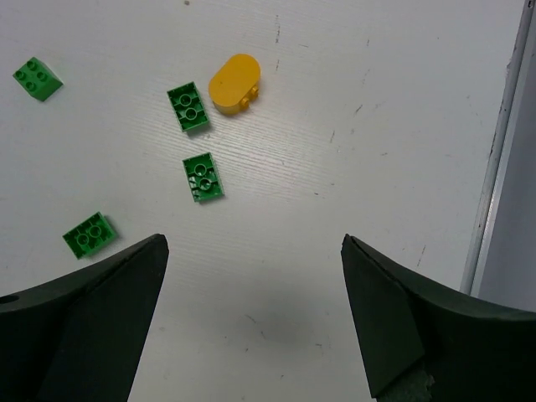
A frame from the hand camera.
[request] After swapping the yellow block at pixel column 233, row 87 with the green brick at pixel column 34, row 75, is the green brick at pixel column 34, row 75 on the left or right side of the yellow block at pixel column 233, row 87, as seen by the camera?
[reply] Right
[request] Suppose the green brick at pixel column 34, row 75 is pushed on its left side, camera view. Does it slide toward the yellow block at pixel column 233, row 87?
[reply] Yes
